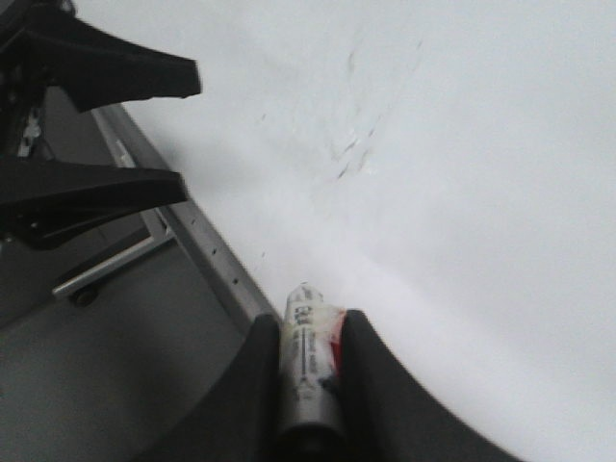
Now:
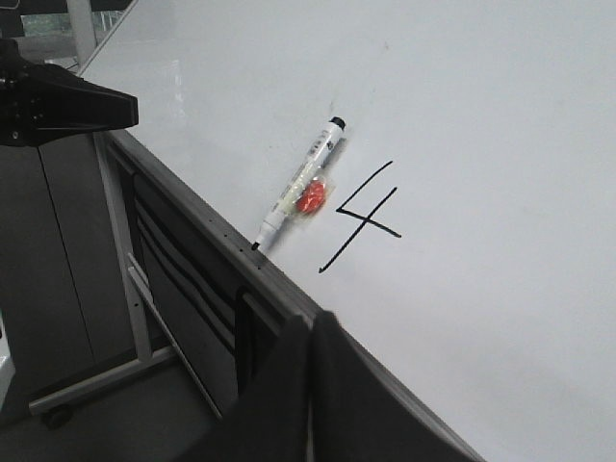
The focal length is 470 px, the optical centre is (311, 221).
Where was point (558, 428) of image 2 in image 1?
out of view
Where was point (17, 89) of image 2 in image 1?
moved
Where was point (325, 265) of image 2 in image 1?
hidden
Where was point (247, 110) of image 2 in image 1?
[223, 46]
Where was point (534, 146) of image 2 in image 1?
out of view
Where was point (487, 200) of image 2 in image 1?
[596, 306]
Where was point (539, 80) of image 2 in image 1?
out of view
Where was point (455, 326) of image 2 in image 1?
out of view
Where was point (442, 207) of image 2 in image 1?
[521, 296]
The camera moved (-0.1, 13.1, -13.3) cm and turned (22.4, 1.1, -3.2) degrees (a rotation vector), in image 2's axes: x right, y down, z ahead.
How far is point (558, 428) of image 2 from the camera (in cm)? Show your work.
In image 1: out of view, so can't triangulate
Depth by eye ≈ 23.3 cm
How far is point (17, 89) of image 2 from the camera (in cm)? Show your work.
In image 1: it moved, so can't triangulate
Depth by eye ≈ 31.5 cm
